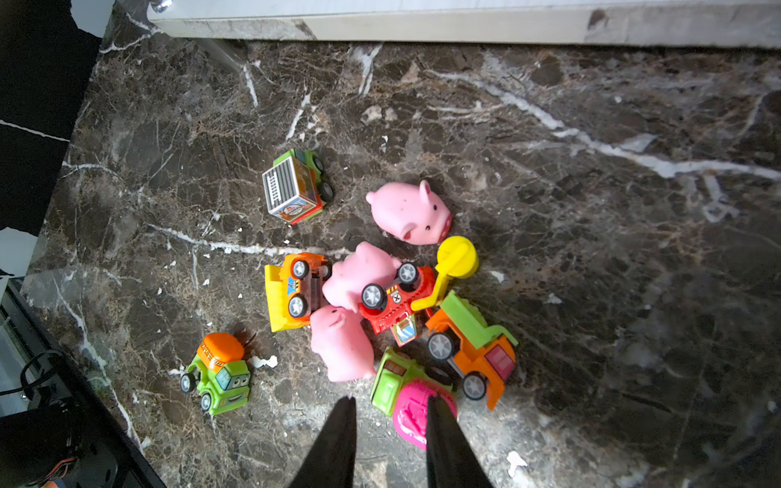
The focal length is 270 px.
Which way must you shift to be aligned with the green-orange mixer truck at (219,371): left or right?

Hmm, left.

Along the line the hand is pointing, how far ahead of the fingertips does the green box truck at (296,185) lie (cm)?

About 10.8 centimetres.

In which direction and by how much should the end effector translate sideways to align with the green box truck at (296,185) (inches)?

About 2.3 inches to the left, I think.

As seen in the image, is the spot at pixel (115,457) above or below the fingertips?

The spot at pixel (115,457) appears below the fingertips in the image.

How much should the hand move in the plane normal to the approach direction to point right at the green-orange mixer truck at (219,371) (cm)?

Move the gripper 12.1 centimetres to the left and 7.2 centimetres down.

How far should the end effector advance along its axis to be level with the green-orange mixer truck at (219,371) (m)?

0.076 metres.

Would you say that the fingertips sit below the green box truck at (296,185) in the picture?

Yes.

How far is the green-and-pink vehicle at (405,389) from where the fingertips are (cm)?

About 4.3 centimetres.

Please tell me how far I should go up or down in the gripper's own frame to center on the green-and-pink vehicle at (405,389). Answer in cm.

For the arm to point straight at the green-and-pink vehicle at (405,389), its up/down shift in the tool frame is 3.0 centimetres down.

